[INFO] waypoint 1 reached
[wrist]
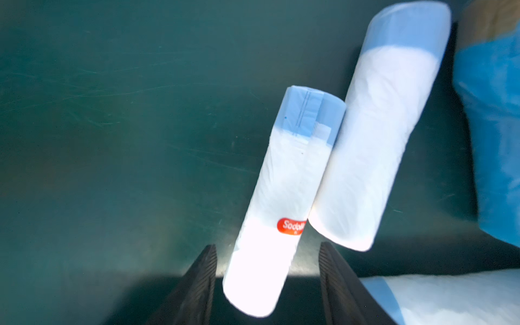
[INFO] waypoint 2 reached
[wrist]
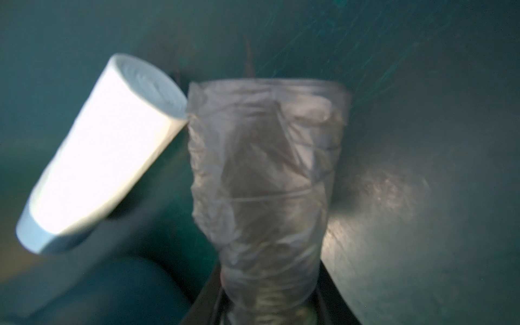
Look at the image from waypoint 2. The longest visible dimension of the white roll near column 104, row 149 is 5.5in.
